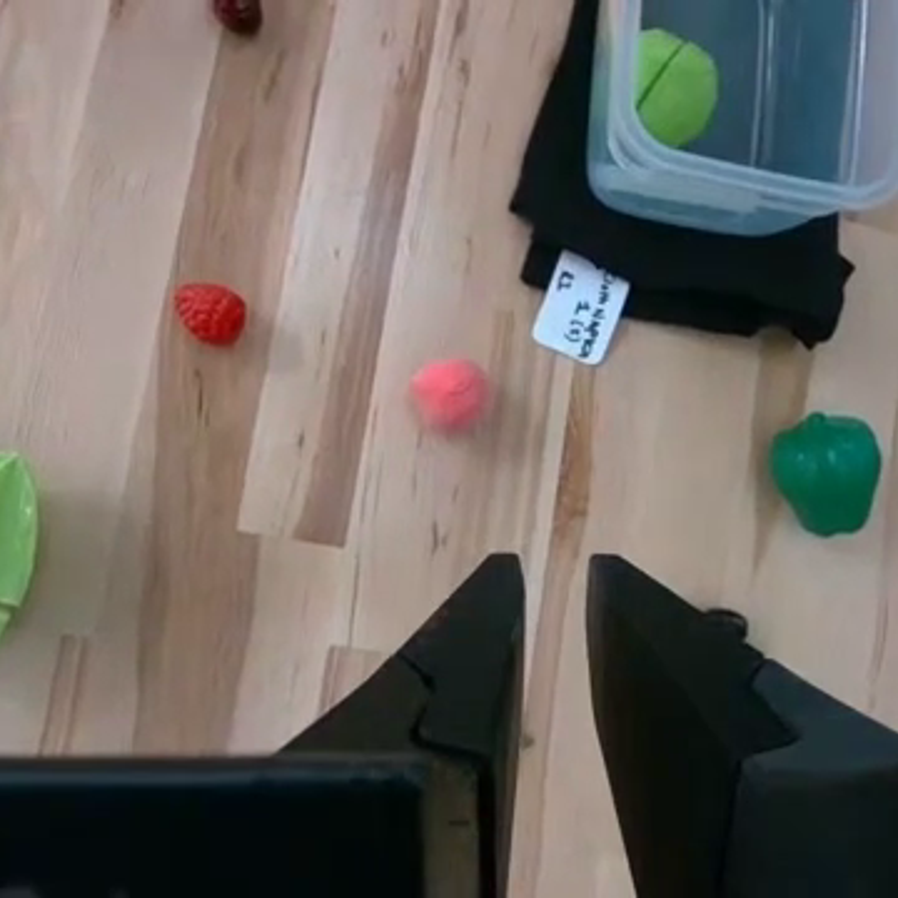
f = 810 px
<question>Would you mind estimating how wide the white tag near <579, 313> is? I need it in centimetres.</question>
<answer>Approximately 3.6 centimetres.</answer>
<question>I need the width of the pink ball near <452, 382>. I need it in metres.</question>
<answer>I'd put it at 0.031 metres.</answer>
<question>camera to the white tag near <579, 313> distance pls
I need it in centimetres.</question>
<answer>About 36.8 centimetres from the camera.</answer>
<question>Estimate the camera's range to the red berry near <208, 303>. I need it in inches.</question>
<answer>Depth: 12.2 inches.</answer>
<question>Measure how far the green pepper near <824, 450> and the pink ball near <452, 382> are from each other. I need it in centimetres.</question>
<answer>I get 16.7 centimetres.</answer>
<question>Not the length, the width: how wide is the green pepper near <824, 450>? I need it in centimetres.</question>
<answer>Close to 4.5 centimetres.</answer>
